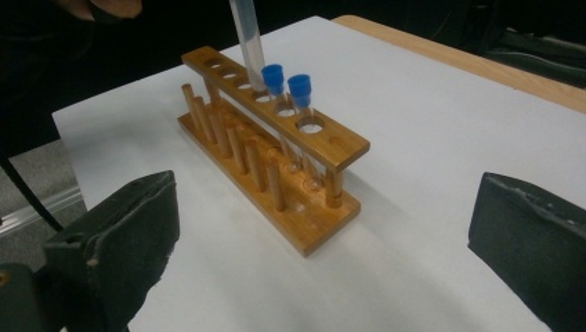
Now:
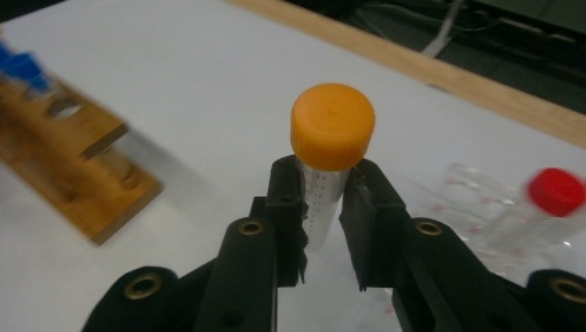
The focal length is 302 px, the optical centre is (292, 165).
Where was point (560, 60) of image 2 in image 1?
out of view
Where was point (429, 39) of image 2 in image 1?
hidden
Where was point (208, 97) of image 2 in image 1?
[387, 129]
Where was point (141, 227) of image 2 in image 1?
[343, 246]
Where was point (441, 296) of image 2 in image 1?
on the gripper
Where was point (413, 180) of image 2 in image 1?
out of view
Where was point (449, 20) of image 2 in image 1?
out of view
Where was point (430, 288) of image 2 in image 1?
on the gripper
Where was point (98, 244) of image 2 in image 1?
[306, 255]
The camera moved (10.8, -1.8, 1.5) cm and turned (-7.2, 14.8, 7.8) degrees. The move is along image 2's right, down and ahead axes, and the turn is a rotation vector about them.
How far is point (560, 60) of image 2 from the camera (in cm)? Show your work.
Match in image 1: out of view, so can't triangulate
Depth by eye ~ 153.4 cm
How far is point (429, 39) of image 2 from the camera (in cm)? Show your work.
Match in image 1: hidden, so can't triangulate
Depth by eye ~ 160.6 cm
